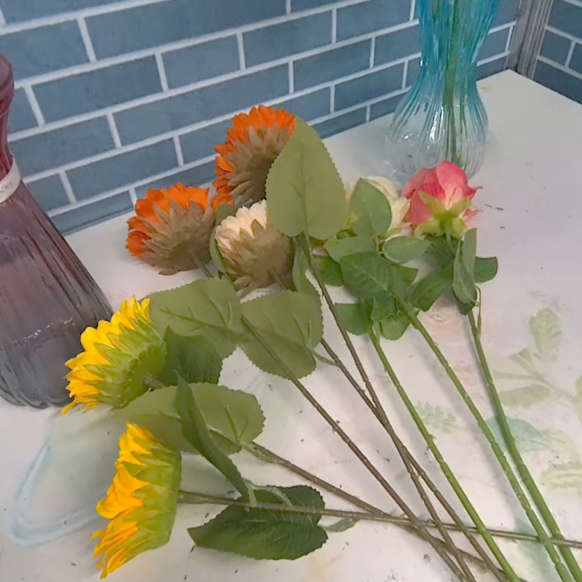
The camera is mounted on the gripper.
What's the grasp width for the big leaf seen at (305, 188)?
About 5.9 centimeters.
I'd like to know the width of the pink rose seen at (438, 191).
About 6.1 centimeters.
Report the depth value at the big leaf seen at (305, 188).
About 41.7 centimeters.
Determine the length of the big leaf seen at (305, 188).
About 8.7 centimeters.
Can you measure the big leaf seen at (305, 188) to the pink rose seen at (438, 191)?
About 14.6 centimeters.
